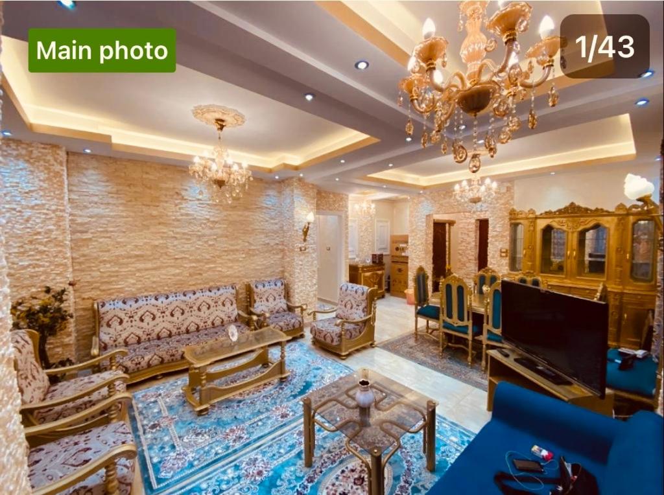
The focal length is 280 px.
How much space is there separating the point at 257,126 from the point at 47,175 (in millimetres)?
2150

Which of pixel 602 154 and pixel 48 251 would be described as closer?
pixel 48 251

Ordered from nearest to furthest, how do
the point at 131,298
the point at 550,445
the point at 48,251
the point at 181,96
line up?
the point at 550,445
the point at 181,96
the point at 48,251
the point at 131,298

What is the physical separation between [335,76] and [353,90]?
19 centimetres

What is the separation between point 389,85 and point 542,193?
160 inches

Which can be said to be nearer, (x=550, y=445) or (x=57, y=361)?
(x=550, y=445)

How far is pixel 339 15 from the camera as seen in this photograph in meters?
1.34

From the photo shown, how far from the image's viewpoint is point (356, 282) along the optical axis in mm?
6414

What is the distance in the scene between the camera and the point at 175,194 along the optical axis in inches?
148

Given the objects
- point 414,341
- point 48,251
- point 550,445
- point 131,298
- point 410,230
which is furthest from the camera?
point 410,230

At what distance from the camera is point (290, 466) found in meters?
1.94

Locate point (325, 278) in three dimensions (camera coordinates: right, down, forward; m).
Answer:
(-0.15, 0.76, 6.62)

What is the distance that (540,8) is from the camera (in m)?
1.53

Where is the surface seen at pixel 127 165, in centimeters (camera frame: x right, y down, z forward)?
(-253, -101, 340)

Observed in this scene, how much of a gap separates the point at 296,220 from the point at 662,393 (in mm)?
4264

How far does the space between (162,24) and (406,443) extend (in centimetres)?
307

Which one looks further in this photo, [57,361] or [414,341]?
[414,341]

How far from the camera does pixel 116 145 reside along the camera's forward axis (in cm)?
305

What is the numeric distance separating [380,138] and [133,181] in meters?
3.07

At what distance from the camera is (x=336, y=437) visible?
7.18 ft

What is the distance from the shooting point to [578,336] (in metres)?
1.85

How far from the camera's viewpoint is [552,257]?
172 inches

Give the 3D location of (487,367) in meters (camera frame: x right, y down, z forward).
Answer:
(1.85, 1.43, 3.28)
